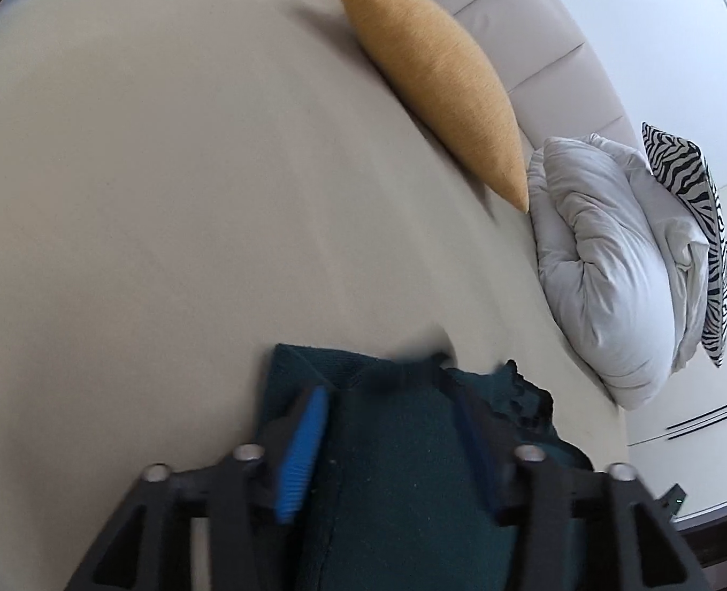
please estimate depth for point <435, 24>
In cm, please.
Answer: 29.9 centimetres
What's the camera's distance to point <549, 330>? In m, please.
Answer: 0.452 metres
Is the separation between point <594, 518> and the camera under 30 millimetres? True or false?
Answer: false
